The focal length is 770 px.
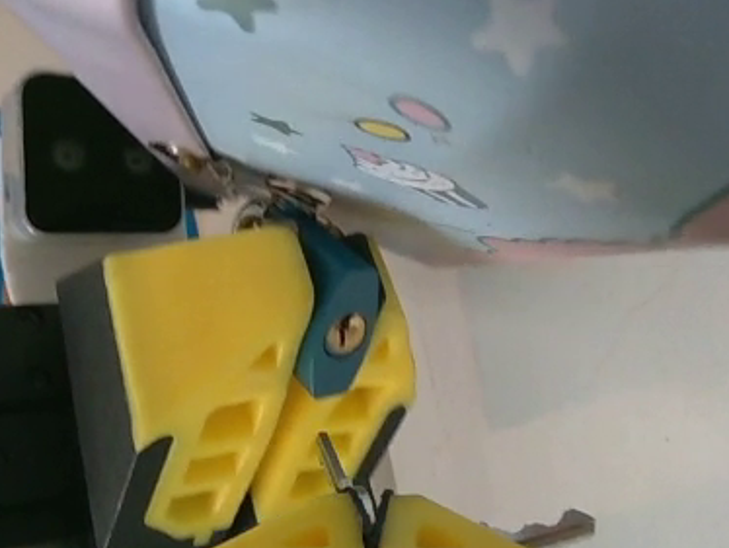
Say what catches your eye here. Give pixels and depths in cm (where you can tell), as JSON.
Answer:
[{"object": "padlock", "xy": [334, 322], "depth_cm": 12.5}, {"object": "key", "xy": [344, 472]}]

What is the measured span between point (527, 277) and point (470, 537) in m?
0.25

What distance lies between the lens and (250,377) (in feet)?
0.41

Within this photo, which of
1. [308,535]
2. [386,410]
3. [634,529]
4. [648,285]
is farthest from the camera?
[634,529]

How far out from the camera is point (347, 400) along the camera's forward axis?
14.9 centimetres

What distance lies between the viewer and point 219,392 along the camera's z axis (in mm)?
123

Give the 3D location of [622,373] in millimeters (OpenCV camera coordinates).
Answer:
(87, 34, 258)

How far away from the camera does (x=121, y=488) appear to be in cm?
13.0

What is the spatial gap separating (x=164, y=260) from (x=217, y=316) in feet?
0.05

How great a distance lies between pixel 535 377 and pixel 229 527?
0.21 metres

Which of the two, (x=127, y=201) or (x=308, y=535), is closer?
(x=308, y=535)

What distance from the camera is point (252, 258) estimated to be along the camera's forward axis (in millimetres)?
125

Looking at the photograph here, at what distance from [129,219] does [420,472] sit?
0.46 metres

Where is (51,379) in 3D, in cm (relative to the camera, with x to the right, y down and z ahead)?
(-6.9, 2.3, 17.0)

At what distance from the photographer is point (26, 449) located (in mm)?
164

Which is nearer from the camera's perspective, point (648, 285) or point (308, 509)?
point (308, 509)

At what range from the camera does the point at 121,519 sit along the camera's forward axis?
0.13m

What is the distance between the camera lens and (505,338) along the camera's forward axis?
0.36m
